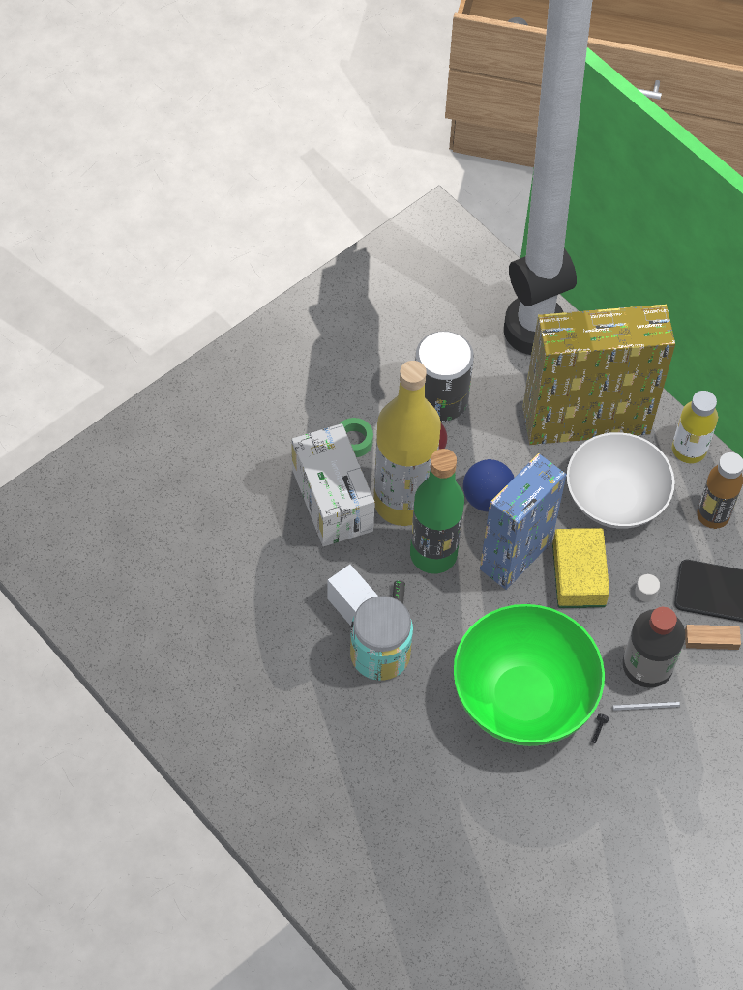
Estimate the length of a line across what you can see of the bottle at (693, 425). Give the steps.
Physical size ≈ 4.5 cm
Endpoints: (679, 421), (713, 432)
Size in the image = √((713 - 679)² + (432 - 421)²) = 36 px
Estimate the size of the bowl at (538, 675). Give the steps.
Physical size ≈ 17.9 cm
Endpoints: (454, 675), (604, 675)
Size in the image = 604 - 454 = 150 px
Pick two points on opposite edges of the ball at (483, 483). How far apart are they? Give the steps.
Physical size ≈ 6.3 cm
Endpoints: (469, 502), (499, 462)
Size in the image = √((499 - 469)² + (502 - 462)²) = 50 px
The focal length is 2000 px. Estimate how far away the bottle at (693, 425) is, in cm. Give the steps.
Distance = focal length × physical size / size in the image = 2000 × 4.5 / 36 = 250.0 cm
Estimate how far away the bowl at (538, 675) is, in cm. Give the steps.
Distance = focal length × physical size / size in the image = 2000 × 17.9 / 150 = 238.7 cm
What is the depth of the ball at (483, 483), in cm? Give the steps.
Distance = focal length × physical size / size in the image = 2000 × 6.3 / 50 = 252.0 cm
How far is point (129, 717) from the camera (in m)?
2.397
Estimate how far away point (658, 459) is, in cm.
254.8
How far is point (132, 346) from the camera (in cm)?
363.1
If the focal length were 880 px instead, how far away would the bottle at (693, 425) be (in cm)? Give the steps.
Distance = focal length × physical size / size in the image = 880 × 4.5 / 36 = 110.0 cm
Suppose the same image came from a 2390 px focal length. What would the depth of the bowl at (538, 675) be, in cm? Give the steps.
Distance = focal length × physical size / size in the image = 2390 × 17.9 / 150 = 285.2 cm
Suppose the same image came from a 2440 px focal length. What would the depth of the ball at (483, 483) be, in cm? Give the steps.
Distance = focal length × physical size / size in the image = 2440 × 6.3 / 50 = 307.4 cm
